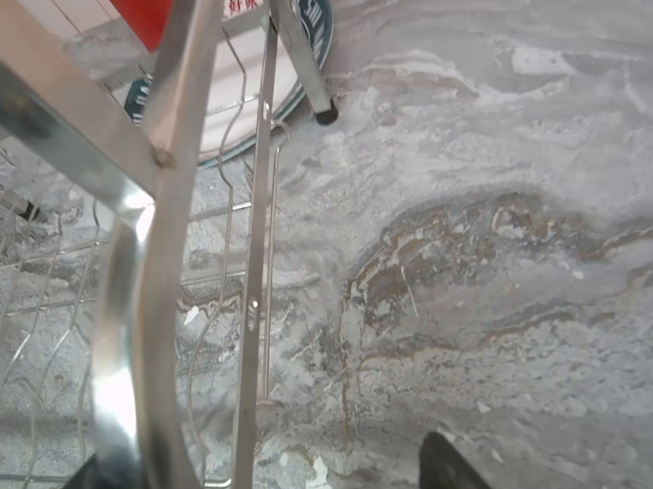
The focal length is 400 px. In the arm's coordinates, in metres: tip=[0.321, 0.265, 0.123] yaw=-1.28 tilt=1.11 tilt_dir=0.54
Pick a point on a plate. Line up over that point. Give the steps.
Plate: at (309, 0)
Spot straight below the gripper: (381, 480)
Offset right in the picture ≈ 0.000 m
Offset up in the picture ≈ 0.313 m
Picture right, in the arm's axes = (cos(yaw), sin(yaw)) = (cos(-1.28), sin(-1.28)) = (0.287, -0.958)
Picture up, in the arm's axes = (-sin(yaw), cos(yaw)) = (0.958, 0.287)
Move = offset right × picture right + offset up × picture up = 0.000 × (0.287, -0.958) + 0.313 × (0.958, 0.287) = (0.300, 0.090) m
Goal = tip + move = (0.321, 0.265) + (0.300, 0.090) = (0.621, 0.355) m
Length of the move = √(0.300² + 0.090²) = 0.313 m
Lined up before the move (within 0.02 m)? 0.313 ≥ 0.02, so no
